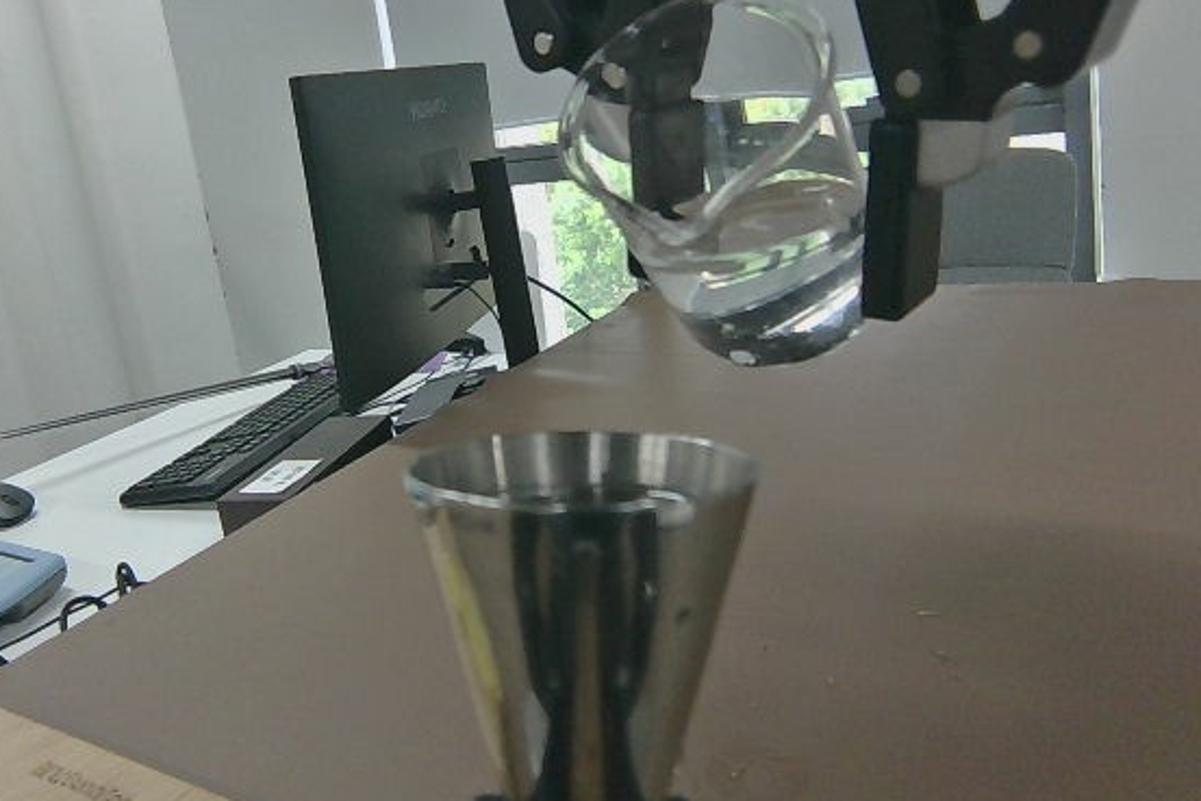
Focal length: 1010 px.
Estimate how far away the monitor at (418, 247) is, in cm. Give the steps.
True size ≈ 31.3 cm
Opposite edges: (390, 70), (436, 353)
Apparent size = √((436 − 390)² + (353 − 70)²) = 287 px
Depth = focal length × true size / apparent size = 1010 × 31.3 / 287 = 110.1 cm
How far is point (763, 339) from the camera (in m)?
0.20
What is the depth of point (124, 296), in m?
2.58
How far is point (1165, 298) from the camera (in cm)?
102.3
